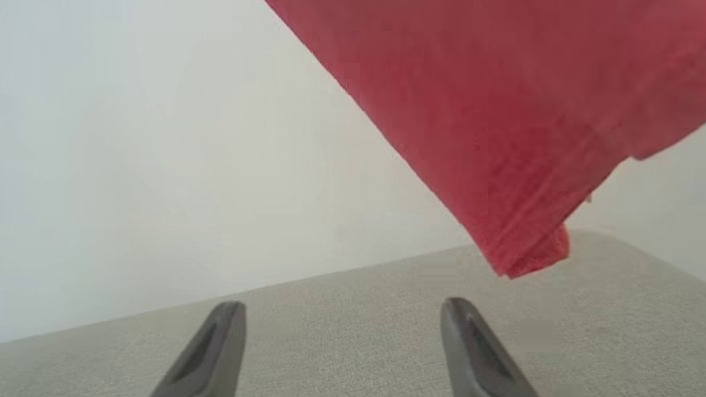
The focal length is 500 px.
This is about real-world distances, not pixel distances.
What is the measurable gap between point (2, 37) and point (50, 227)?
23.1cm

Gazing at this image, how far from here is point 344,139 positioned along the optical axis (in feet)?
2.230

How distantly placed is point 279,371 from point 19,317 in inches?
21.43

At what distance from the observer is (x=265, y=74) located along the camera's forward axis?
2.159ft

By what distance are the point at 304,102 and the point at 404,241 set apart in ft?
0.756

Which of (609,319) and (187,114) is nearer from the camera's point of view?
(609,319)

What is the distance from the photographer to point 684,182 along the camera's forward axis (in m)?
0.729

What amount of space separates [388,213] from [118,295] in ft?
1.323

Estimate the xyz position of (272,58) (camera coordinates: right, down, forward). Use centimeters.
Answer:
(-9.9, -16.8, 65.5)

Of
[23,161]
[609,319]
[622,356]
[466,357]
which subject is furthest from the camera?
[23,161]

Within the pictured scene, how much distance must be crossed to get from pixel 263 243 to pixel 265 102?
0.185 m

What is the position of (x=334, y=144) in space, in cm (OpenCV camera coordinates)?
(-2.4, -6.9, 68.0)

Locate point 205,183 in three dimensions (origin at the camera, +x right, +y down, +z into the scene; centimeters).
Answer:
(-19.7, -1.8, 67.6)

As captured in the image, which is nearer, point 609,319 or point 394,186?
point 609,319

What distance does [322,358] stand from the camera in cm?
36.0

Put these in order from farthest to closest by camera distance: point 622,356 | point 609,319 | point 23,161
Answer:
point 23,161, point 609,319, point 622,356

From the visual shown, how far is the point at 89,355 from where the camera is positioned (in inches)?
16.87

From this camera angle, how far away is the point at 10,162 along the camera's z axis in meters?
0.653

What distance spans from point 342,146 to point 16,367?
0.446 m

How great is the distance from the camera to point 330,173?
687 millimetres

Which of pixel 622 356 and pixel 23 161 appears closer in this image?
pixel 622 356

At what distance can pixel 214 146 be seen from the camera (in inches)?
26.34

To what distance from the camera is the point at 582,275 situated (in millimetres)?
441
